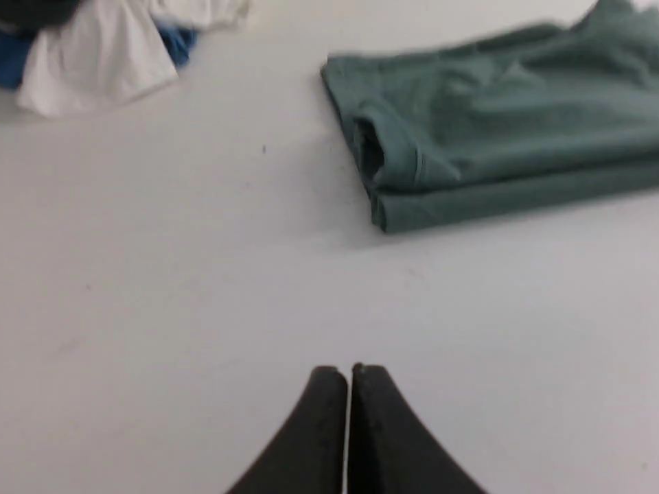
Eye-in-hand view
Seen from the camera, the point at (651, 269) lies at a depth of 16.9 inches.
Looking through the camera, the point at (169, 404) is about 14.4 inches away.
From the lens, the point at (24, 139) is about 21.7 inches away.
